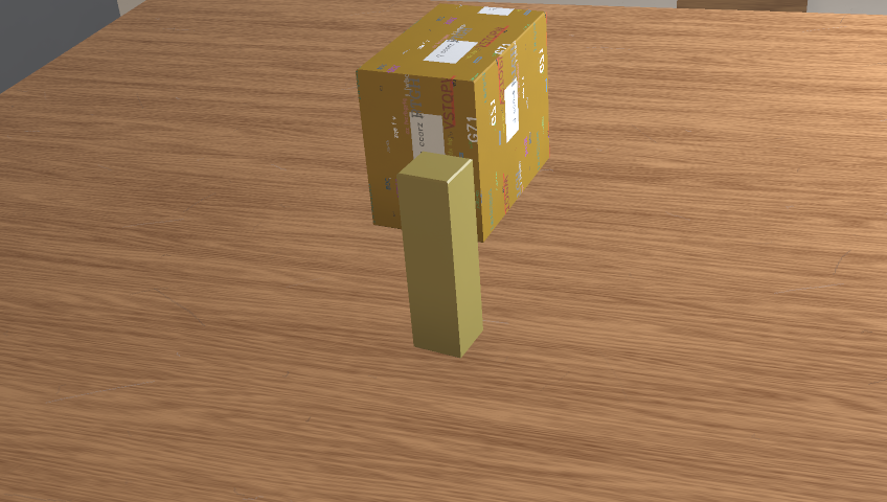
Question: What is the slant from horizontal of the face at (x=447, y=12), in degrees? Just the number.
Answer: 0

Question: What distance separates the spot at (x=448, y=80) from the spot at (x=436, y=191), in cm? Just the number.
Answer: 11.4

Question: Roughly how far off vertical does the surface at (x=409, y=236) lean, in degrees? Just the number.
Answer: 0

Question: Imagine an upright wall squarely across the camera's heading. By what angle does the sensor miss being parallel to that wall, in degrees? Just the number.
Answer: 31

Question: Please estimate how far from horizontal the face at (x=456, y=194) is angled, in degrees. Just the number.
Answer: 90

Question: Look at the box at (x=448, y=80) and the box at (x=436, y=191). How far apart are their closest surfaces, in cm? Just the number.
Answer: 8.0

